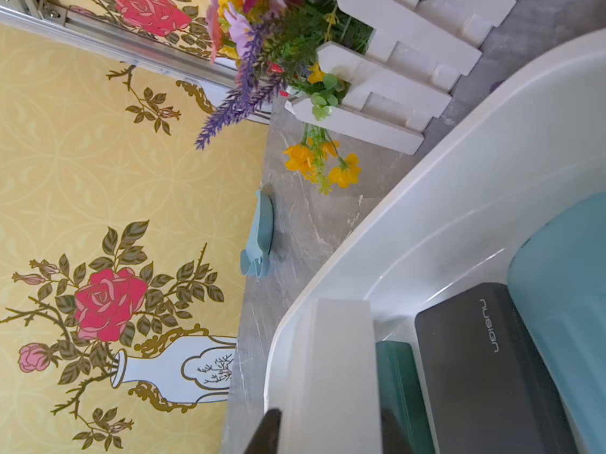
- Which has more distance from the camera: point (345, 227) or point (214, 439)?
A) point (345, 227)
B) point (214, 439)
- B) point (214, 439)
- please estimate depth for point (584, 143)
A) 15 centimeters
B) 28 centimeters
C) 49 centimeters
D) 9 centimeters
- A) 15 centimeters
- As seen in the photo, which lies farther from the camera: point (110, 181) or point (310, 32)?
A) point (310, 32)
B) point (110, 181)
- B) point (110, 181)
- Report the point-to-point distance between point (345, 227) and point (584, 143).
A) 50 centimeters
B) 13 centimeters
C) 26 centimeters
- C) 26 centimeters
- Point (235, 246) is it farther from camera than point (29, 168)?
A) No
B) Yes
- B) Yes
- Estimate how far point (214, 439) lies from point (310, 32) in the physical scene.
A) 249 centimeters
B) 140 centimeters
C) 79 centimeters
D) 44 centimeters
- C) 79 centimeters
- I'd like to know the distance between point (235, 246) and point (110, 181).
A) 57 centimeters
B) 26 centimeters
C) 123 centimeters
- B) 26 centimeters
